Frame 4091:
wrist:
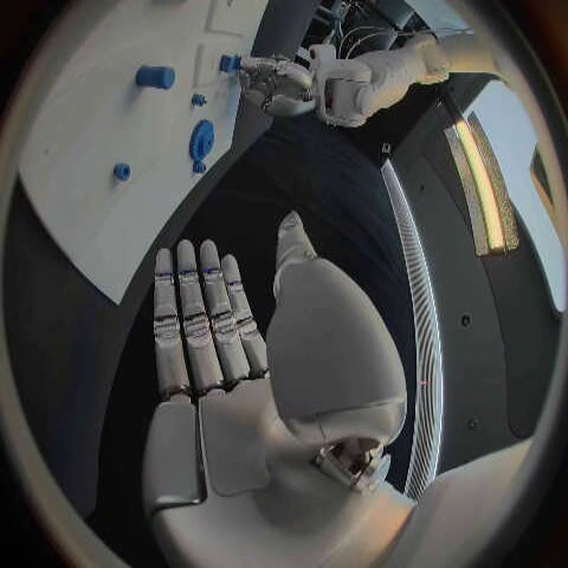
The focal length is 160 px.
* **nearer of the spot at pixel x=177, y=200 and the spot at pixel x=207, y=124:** The spot at pixel x=207, y=124.
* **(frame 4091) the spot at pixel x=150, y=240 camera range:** 0.196 m.
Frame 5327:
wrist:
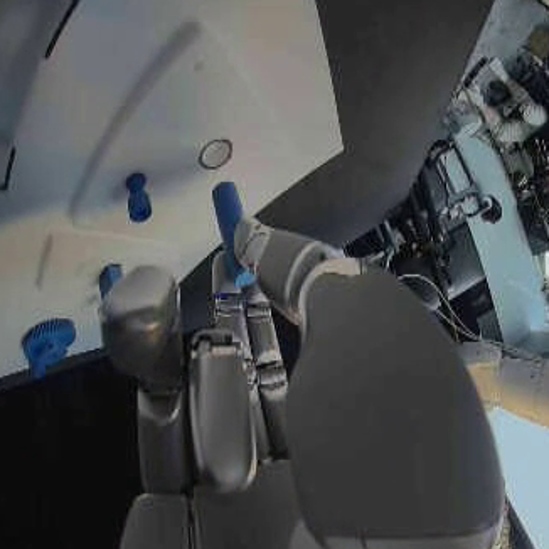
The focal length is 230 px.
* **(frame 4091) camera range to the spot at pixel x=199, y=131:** 0.189 m.
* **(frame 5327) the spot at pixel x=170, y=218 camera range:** 0.169 m.
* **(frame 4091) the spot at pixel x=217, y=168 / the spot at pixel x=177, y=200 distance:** 0.181 m.
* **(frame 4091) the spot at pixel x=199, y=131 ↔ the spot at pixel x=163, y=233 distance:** 0.162 m.
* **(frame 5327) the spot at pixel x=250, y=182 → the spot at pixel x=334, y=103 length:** 0.084 m.
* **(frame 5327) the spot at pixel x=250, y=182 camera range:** 0.190 m.
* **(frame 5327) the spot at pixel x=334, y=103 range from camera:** 0.154 m.
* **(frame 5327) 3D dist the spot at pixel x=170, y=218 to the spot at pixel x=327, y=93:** 0.135 m.
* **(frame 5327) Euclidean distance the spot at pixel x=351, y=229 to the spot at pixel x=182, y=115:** 0.448 m.
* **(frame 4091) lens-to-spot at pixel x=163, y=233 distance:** 0.248 m.
